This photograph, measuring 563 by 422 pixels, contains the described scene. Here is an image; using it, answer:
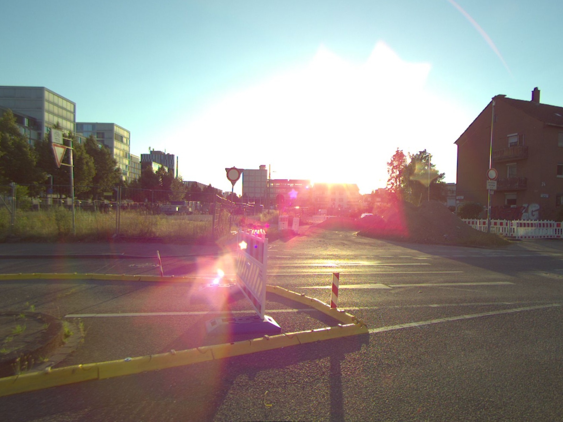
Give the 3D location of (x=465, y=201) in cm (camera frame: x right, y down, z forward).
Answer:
(1752, -86, 3316)

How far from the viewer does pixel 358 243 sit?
629 inches

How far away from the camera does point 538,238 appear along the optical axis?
18.9 metres

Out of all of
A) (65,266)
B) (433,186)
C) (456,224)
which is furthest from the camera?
(433,186)

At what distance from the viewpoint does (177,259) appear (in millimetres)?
9627

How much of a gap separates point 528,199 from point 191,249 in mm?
33438

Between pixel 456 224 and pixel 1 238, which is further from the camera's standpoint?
pixel 456 224

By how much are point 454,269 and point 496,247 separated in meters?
8.24

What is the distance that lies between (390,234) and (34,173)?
45428 millimetres

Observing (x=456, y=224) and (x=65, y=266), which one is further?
(x=456, y=224)

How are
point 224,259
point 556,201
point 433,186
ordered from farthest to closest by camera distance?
point 433,186 > point 556,201 > point 224,259

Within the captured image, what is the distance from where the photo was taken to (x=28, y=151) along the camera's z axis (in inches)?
1722

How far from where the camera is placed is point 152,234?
13.1m

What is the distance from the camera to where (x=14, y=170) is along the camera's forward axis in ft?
142

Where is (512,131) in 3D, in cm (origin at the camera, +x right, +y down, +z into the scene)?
(2205, -729, 3346)

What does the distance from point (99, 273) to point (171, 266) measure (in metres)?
1.75

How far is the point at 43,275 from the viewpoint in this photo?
22.2ft

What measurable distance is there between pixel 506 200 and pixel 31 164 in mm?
59147

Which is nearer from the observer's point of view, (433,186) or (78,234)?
(78,234)

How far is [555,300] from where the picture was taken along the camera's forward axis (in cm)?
600

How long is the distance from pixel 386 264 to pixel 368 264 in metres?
0.49

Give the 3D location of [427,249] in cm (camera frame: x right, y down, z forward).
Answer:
(584, 149, 1397)

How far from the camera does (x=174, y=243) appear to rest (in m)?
12.6
